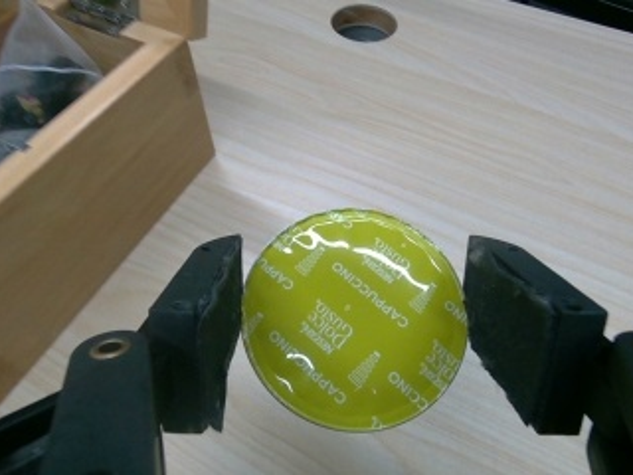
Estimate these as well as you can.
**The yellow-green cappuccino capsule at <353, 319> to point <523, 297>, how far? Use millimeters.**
31mm

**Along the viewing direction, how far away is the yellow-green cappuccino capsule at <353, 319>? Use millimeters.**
85mm

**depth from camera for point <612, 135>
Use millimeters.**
266mm

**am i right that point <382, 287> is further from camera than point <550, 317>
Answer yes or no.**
Yes

